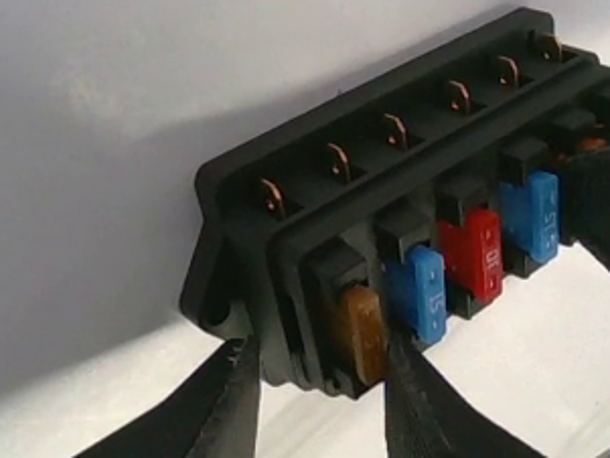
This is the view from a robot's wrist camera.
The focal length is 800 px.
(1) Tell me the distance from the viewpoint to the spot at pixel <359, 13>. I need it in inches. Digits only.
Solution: 6.3
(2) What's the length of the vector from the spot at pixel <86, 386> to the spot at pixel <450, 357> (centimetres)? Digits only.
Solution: 10.9
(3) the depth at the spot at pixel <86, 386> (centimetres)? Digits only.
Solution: 15.4
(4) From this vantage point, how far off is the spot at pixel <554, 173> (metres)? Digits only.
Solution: 0.165
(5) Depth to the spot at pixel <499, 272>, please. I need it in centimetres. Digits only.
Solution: 16.1
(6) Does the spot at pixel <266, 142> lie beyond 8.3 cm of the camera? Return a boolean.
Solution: True
